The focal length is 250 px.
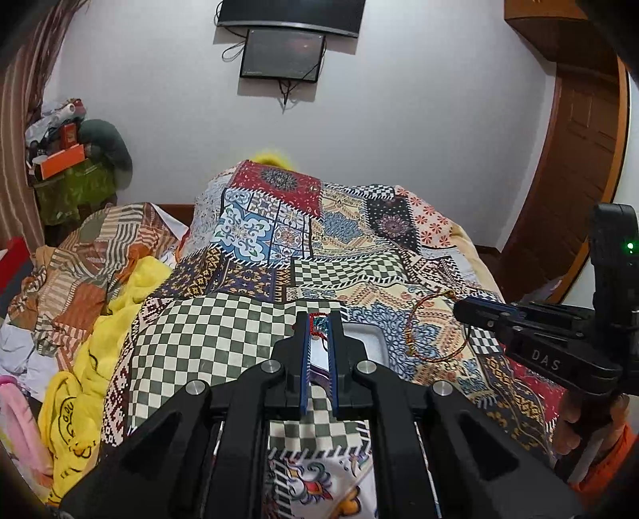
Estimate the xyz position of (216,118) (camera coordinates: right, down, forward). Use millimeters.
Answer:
(-567, -757, 1096)

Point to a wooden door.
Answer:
[579, 168]

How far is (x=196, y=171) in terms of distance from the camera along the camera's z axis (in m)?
1.25

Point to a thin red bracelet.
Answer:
[316,324]

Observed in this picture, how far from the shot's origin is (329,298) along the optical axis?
13.25 inches

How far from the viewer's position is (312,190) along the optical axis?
68.1 centimetres

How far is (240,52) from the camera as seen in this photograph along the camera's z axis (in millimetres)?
897

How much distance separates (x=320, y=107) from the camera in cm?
115.1

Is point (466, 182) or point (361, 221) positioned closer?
point (361, 221)

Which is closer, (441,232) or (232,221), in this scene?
(232,221)

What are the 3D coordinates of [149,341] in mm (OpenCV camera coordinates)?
(-199, 98, 224)

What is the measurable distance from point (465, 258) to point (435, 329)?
1.314 ft

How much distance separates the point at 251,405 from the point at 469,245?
780 millimetres

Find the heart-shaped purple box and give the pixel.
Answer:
[366, 339]

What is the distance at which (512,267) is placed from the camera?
65.65 inches

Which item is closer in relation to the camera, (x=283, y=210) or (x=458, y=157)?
(x=283, y=210)

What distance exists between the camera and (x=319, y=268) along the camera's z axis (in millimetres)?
446

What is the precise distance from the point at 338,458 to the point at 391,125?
4.902 ft

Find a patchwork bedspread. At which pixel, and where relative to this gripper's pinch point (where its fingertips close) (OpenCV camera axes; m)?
(248, 319), offset (-0.083, 0.037, 0.139)

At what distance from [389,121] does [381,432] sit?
149.6 cm

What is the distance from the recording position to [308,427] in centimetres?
19.6
